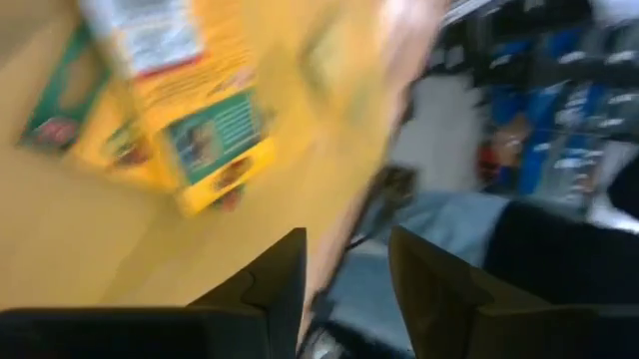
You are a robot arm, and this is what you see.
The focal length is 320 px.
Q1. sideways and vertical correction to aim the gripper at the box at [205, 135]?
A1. left by 3.0 inches, then up by 0.7 inches

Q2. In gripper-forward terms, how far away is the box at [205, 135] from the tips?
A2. 3.3 inches

